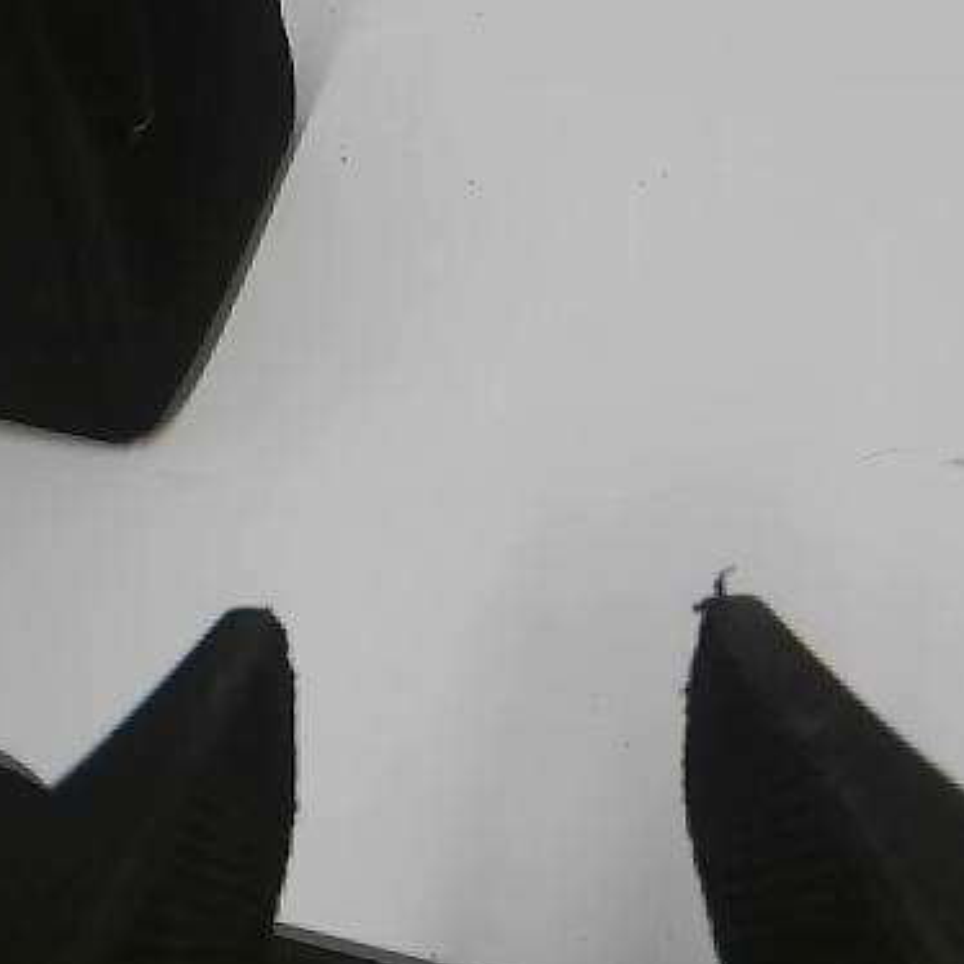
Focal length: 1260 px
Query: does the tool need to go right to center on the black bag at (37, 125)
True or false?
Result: False
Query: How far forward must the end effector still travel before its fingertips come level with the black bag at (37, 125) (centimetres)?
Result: 22.1 centimetres
